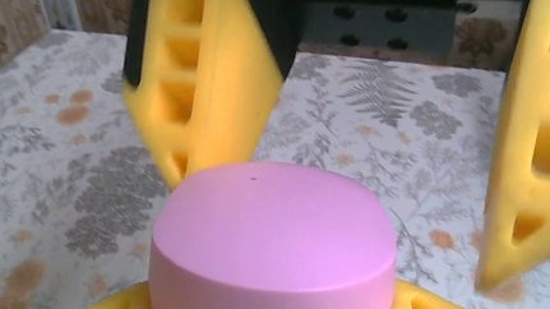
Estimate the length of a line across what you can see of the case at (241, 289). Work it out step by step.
Physical size ≈ 3.5 cm
Edges: (149, 282), (391, 301)
Size in the image = √((391 - 149)² + (301 - 282)²) = 243 px
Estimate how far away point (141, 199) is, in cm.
49.2
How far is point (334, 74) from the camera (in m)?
0.666
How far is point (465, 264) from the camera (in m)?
0.415
